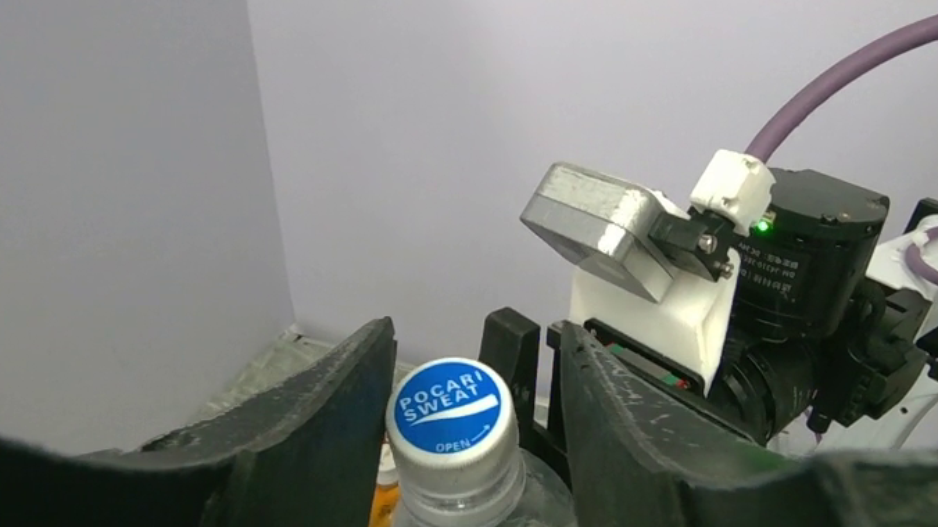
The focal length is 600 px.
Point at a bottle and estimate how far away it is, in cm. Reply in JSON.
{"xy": [484, 524], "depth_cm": 14.0}
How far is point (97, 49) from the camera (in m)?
0.606
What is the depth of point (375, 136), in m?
0.822
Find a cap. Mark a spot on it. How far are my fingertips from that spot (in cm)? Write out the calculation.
Where the fingertips would meet: pixel (477, 335), depth ≈ 14.9 cm
Cap: pixel (448, 413), depth ≈ 13.4 cm
Ahead = object depth − fingertip depth = 13.4 − 14.9 = -1.5 cm
Right of the fingertips ≈ -0.6 cm
Down from the fingertips ≈ 1.6 cm
Straight-line distance = √(ahead² + right² + down²) = √((-1.5)² + (-0.6)² + 1.6²) = 2.3 cm
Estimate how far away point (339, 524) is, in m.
0.099
